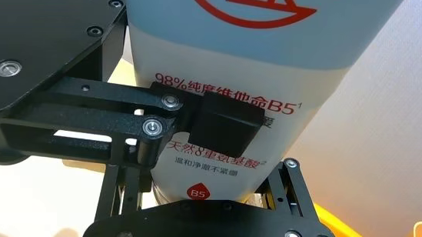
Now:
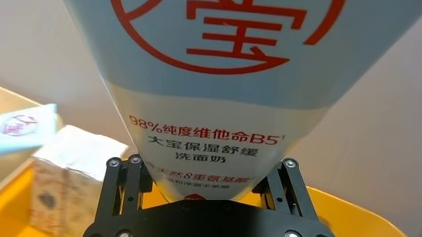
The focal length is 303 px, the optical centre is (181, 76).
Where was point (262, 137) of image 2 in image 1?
on the gripper
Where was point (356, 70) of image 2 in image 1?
moved
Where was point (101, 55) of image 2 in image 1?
moved
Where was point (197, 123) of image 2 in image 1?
moved
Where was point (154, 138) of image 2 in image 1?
moved
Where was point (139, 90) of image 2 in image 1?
moved
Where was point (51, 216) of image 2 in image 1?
hidden
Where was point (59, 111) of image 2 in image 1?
hidden
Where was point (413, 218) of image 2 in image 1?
out of view
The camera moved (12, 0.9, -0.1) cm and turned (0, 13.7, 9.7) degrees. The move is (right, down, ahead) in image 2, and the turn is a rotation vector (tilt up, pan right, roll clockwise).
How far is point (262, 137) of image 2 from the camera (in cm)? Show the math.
In image 1: it moves with the camera, so can't triangulate
Depth by eye: about 8.5 cm
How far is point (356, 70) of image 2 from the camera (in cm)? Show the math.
In image 1: it moved, so can't triangulate
Depth by eye: about 6.5 cm
